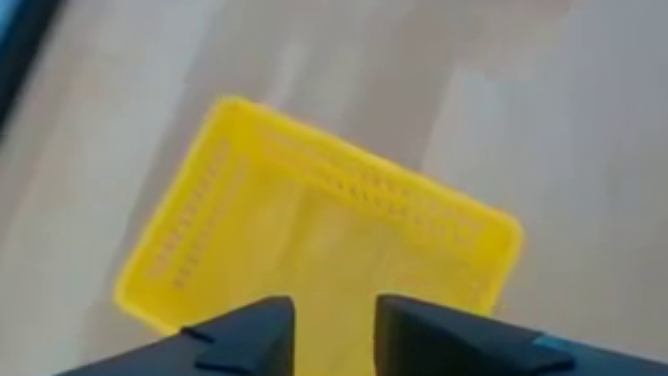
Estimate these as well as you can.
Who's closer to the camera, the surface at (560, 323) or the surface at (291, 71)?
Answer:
the surface at (560, 323)
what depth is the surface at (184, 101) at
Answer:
roughly 0.406 m
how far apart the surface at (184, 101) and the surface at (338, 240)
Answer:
roughly 0.126 m
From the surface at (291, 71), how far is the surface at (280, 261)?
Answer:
roughly 0.112 m
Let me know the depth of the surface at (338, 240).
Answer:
roughly 0.370 m
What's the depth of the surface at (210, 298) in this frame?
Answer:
roughly 0.368 m
